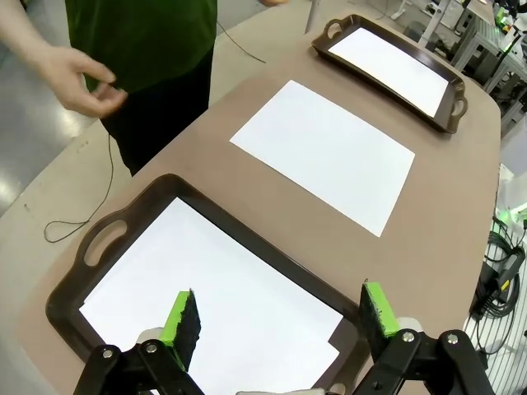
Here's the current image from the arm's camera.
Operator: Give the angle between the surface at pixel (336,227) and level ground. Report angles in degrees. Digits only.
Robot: 0
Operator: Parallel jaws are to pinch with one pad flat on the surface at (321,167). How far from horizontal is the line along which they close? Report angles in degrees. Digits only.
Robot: 90
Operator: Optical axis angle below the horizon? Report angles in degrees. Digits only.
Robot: 63
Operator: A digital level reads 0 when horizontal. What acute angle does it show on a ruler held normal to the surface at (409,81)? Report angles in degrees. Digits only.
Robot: 90
